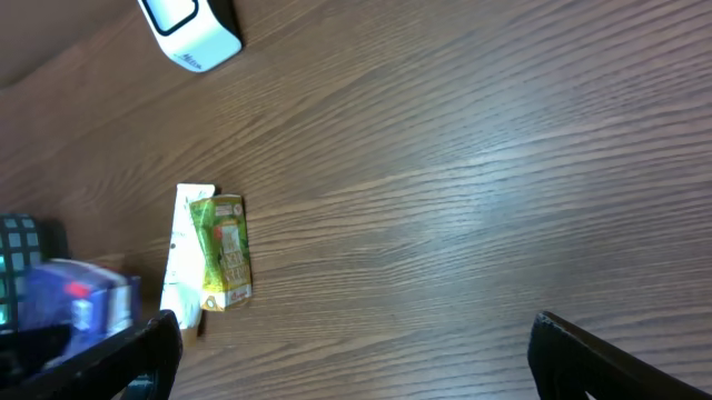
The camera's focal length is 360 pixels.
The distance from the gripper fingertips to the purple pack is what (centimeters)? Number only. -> 44.8
